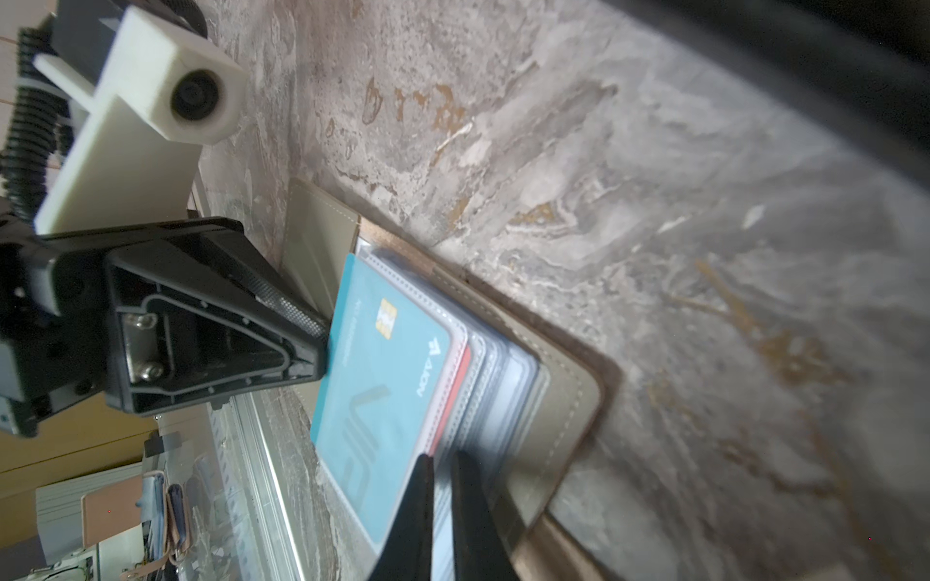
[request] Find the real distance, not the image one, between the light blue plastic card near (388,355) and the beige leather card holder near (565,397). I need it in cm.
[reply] ~5.5 cm
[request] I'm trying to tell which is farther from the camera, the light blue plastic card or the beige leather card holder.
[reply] the light blue plastic card
